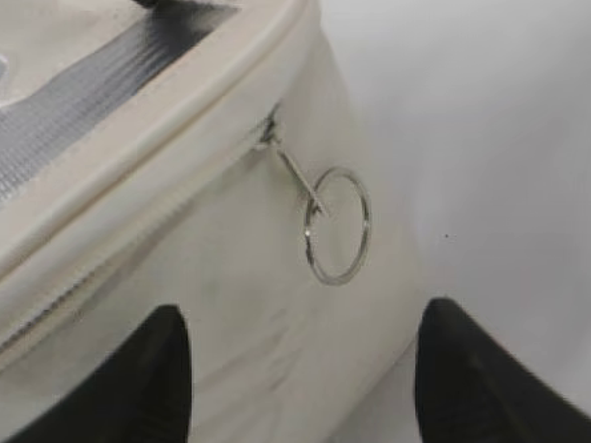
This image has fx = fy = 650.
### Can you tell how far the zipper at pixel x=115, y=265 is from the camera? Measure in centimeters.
12.6 cm

